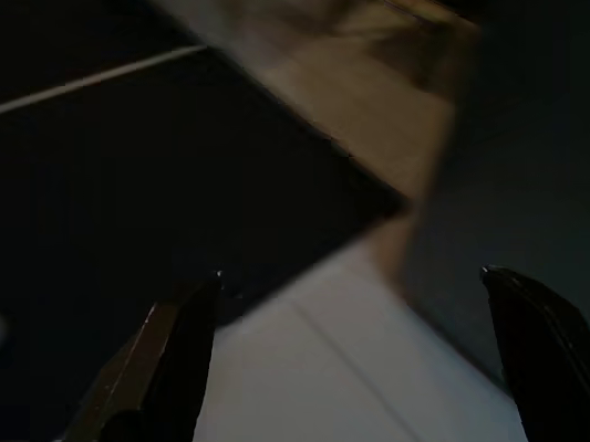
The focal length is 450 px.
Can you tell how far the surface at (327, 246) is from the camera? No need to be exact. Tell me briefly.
Maybe 1038 mm.
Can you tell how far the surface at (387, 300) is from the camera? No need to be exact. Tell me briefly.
Maybe 971 mm.
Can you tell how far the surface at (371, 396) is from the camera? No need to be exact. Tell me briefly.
Maybe 864 mm.
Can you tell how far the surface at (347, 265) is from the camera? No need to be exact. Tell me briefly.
Maybe 1000 mm.
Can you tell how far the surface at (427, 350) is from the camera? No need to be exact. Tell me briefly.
Maybe 915 mm.
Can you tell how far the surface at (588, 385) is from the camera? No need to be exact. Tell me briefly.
Maybe 71 mm.
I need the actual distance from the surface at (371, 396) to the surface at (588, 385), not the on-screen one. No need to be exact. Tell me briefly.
About 855 mm.
